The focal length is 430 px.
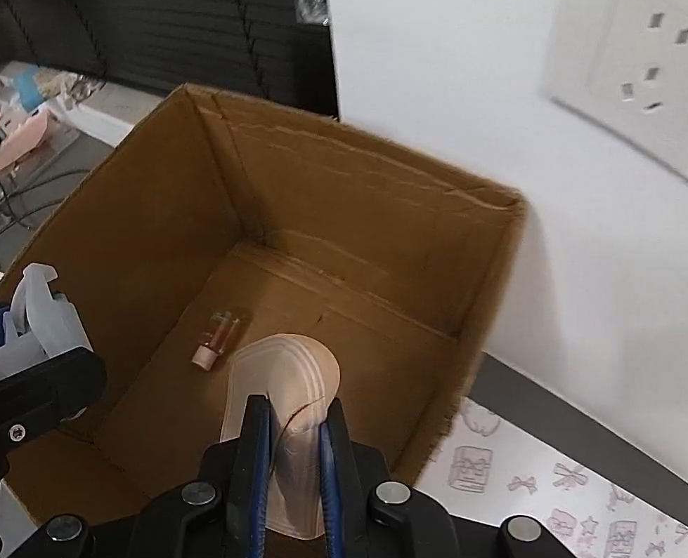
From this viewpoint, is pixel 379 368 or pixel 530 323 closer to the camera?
pixel 530 323

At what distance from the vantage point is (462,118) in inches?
8.37

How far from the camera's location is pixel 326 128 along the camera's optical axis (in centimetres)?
26.4

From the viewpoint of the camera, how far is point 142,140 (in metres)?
0.28

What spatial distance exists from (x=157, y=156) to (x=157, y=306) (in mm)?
143

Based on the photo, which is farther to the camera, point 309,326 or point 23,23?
point 23,23

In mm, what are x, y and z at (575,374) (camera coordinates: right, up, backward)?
(200, -77, -325)

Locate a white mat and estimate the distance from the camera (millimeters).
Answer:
[603,530], 298 millimeters

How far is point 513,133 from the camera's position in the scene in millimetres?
199

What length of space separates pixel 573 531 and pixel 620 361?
0.17m

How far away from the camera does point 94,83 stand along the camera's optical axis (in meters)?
0.52

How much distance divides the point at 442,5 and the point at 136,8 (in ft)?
1.09

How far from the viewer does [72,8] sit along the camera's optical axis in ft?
1.23

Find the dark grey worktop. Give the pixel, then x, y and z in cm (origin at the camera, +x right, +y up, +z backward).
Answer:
(568, 410), at (21.7, -12.1, -35.9)

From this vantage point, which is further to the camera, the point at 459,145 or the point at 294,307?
the point at 294,307

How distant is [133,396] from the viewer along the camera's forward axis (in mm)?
366

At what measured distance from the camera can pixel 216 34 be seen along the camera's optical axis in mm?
316

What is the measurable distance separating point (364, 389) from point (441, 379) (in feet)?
0.23

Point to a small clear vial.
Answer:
(220,337)

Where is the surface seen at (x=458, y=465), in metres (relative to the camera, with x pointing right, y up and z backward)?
(0.103, -0.159, -0.342)
